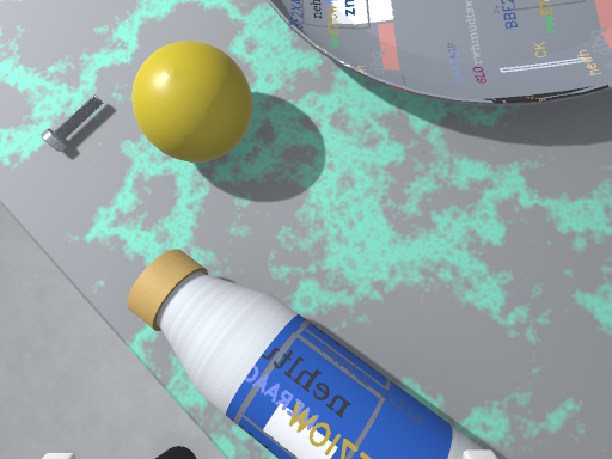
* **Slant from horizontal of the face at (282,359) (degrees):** 23
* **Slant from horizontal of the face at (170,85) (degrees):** 11
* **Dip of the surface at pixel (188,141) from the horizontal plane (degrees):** 65
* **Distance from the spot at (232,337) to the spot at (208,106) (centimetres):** 8.5
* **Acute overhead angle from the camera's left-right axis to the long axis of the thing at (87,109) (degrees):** 44
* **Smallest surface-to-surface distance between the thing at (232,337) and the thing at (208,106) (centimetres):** 3.8
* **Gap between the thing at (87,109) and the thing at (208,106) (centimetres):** 3.4
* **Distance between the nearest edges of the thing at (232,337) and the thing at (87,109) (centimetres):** 8.7
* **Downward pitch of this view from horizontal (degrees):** 77
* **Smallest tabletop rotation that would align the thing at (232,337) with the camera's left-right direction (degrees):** 35
